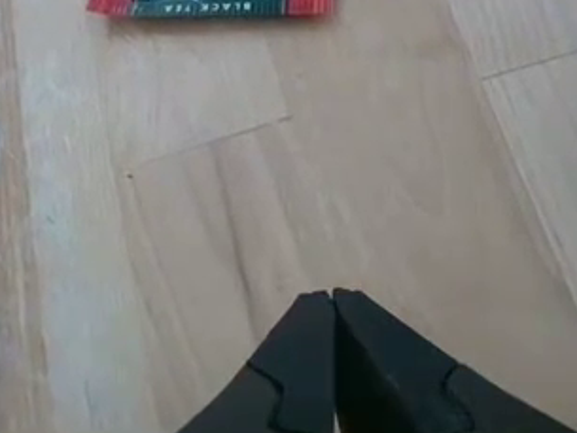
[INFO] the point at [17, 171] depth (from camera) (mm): 161
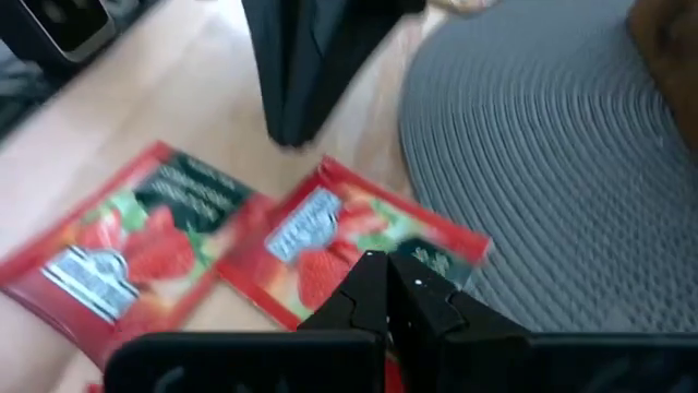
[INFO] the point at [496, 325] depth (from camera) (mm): 61
